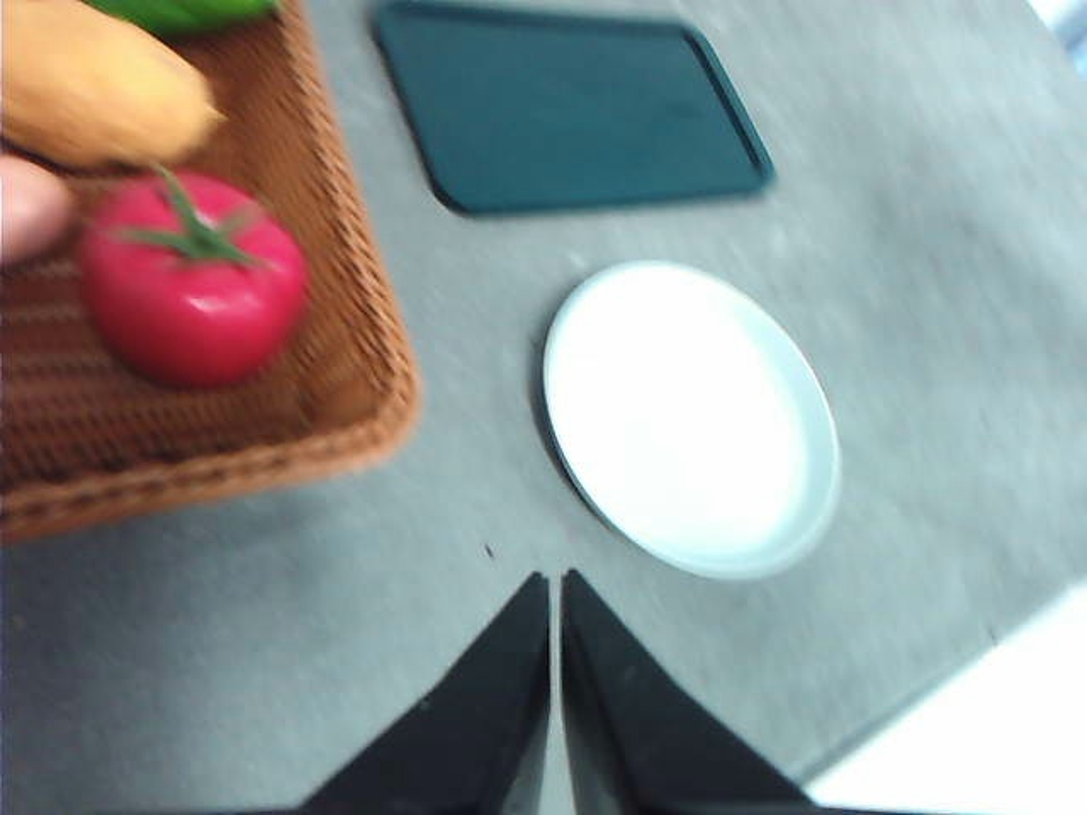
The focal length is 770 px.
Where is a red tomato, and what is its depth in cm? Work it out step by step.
Position in the image: (194, 279)
Opposite edges: (118, 354), (258, 206)
Apparent size = sqrt((258 - 118)^2 + (354 - 206)^2) = 204 px
Physical size: about 7.7 cm
Distance = focal length * physical size / apparent size = 770 * 7.7 / 204 = 29.1 cm
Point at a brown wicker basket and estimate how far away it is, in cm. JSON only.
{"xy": [104, 445], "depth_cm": 30.5}
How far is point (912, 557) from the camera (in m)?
0.47
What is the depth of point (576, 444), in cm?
40.2
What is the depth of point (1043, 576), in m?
0.52
